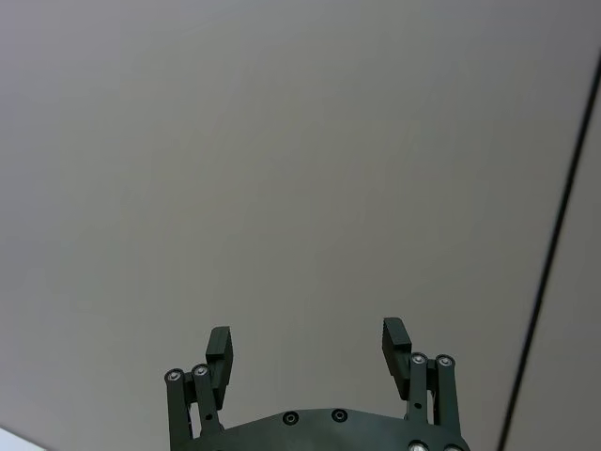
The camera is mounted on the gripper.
Measure the straight-line distance from the surface at column 191, row 119 to the surface at column 286, row 296. Tell me briefly.
Around 15.6 centimeters.
Measure the straight-line distance from the surface at column 78, row 216 to the surface at column 450, row 346. Tell me briefly.
Around 34.0 centimeters.
Measure the straight-line distance from the surface at column 303, row 103 to the surface at column 157, row 298. Tell me briefly.
Around 21.0 centimeters.
How far from the camera would you say the surface at column 78, row 216 is? Tell me briefly.
Estimated at 35.1 centimeters.
